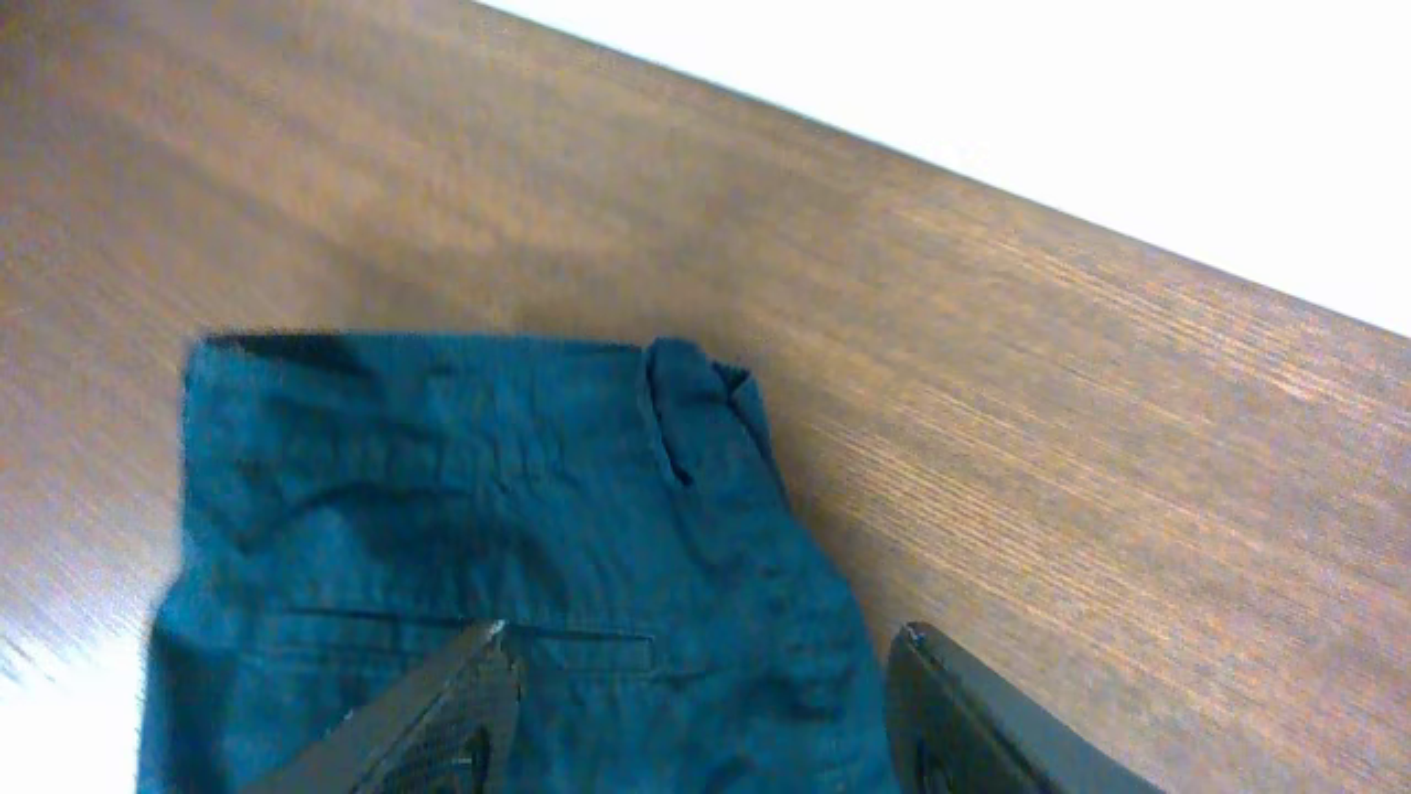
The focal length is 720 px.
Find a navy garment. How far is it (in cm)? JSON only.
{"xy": [448, 481], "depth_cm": 26.8}
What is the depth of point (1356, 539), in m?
0.237
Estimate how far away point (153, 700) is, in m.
0.237
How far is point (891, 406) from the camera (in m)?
0.283
